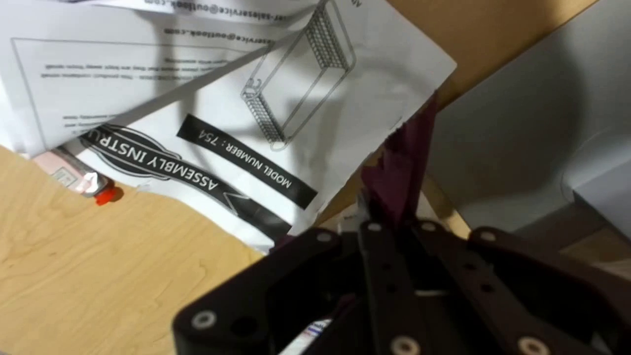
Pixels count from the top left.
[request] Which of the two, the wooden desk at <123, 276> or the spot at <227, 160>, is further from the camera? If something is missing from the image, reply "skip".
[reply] the wooden desk at <123, 276>
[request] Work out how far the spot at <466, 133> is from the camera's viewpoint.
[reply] 11.3 inches
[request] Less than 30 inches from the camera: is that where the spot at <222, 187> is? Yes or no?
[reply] yes
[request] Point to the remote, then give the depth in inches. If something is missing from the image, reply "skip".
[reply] skip
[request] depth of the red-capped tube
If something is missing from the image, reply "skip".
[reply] 10.4 inches
